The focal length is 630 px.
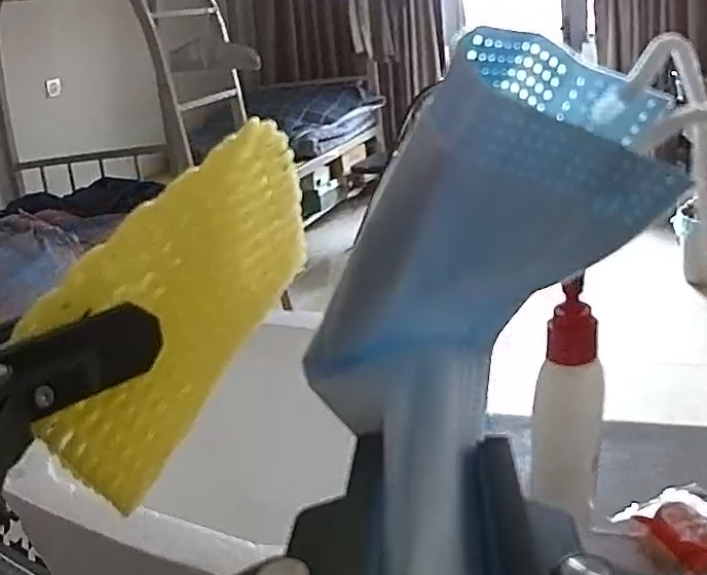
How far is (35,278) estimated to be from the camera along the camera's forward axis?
1330 millimetres

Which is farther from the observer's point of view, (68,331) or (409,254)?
(68,331)

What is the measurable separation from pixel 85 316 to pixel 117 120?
3.193 m

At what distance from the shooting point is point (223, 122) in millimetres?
3333

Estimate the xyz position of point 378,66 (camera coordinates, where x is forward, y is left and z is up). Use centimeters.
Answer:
(363.3, -13.0, 132.6)

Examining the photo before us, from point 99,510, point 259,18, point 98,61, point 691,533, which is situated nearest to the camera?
point 99,510

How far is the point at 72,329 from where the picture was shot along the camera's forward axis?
6.10 inches

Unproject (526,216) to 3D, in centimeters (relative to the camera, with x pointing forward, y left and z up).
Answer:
(9.9, -2.8, 1.2)

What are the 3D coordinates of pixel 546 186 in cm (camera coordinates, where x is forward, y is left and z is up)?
(9.4, -3.0, 1.6)

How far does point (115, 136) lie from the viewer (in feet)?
9.861

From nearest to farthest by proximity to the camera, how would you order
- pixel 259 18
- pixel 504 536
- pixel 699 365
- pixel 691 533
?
1. pixel 504 536
2. pixel 691 533
3. pixel 699 365
4. pixel 259 18

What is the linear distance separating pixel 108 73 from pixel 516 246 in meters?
3.258

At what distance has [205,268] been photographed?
0.191m

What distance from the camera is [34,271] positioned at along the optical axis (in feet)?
4.385

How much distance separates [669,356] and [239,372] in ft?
6.103

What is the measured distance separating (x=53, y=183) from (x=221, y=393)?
2.550 meters

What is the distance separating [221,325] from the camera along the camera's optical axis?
19.7 centimetres

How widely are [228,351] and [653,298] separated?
7.621 feet

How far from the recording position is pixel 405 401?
11.8cm

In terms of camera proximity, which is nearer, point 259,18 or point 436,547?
point 436,547

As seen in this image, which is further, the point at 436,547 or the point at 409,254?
the point at 409,254

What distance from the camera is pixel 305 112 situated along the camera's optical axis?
3.359 m

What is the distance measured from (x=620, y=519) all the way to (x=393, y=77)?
3.591 metres
